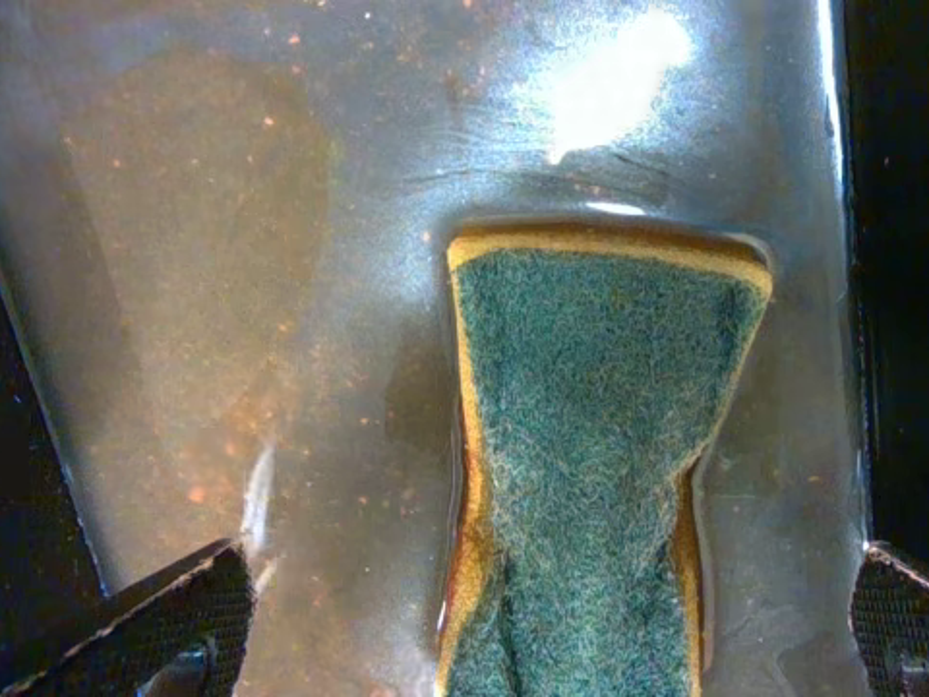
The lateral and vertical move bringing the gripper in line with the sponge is 1cm right and 4cm up.
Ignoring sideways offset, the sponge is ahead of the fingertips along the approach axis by 2cm.
